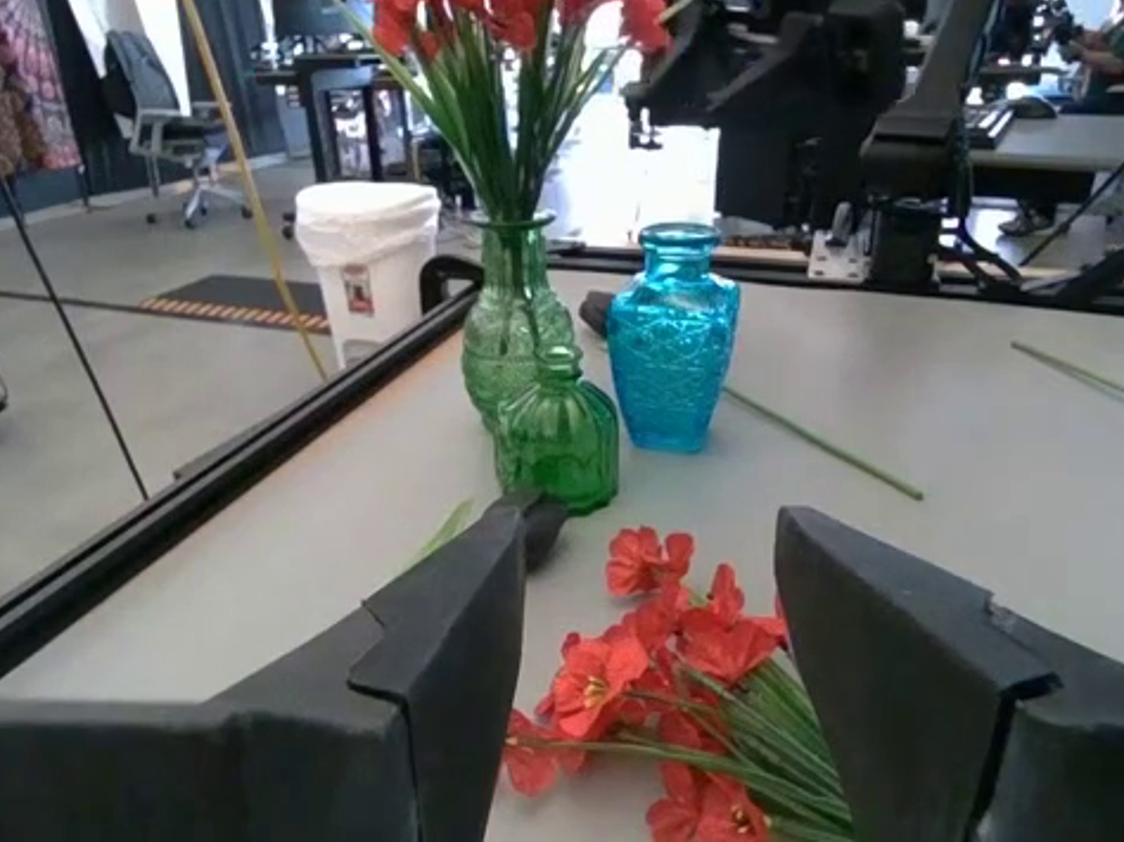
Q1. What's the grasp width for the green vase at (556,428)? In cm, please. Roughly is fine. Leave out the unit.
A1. 7

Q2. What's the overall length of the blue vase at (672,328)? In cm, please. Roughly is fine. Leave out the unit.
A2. 13

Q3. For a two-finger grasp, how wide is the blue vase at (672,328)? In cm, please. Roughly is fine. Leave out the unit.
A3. 7

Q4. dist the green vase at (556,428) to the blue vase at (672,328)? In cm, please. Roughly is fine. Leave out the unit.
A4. 9

